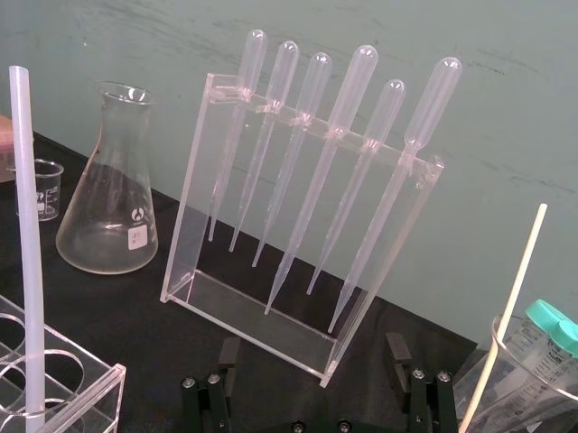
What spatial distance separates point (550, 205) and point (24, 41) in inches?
43.28

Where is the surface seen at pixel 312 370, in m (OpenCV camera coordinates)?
(0.016, 0.118, 0.283)

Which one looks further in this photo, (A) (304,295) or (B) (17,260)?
(A) (304,295)

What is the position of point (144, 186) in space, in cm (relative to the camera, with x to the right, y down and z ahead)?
(-12.6, -3.1, 30.3)

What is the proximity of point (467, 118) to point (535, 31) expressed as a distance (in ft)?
0.448

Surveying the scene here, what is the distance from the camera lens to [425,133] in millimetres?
213

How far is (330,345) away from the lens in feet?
1.033

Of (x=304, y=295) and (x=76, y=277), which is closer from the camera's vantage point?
(x=76, y=277)

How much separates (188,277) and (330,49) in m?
0.457

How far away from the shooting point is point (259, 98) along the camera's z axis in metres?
0.239

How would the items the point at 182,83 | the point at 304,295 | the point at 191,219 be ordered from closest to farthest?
the point at 191,219
the point at 304,295
the point at 182,83

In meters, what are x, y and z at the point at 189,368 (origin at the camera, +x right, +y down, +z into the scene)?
(-0.073, 0.104, 0.250)

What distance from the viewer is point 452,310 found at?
65.3 centimetres

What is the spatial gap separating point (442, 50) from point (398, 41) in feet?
0.222

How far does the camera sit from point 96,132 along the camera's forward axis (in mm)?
810

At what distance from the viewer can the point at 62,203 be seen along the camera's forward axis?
37.5 centimetres

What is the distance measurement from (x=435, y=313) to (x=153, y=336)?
55.5 centimetres

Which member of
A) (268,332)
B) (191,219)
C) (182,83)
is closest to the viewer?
(191,219)

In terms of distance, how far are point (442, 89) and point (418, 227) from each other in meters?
0.461

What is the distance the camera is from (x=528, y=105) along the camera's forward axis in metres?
0.517

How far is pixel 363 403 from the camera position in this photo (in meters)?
0.271

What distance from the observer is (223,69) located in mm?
659

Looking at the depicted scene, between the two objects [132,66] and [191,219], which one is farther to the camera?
[132,66]
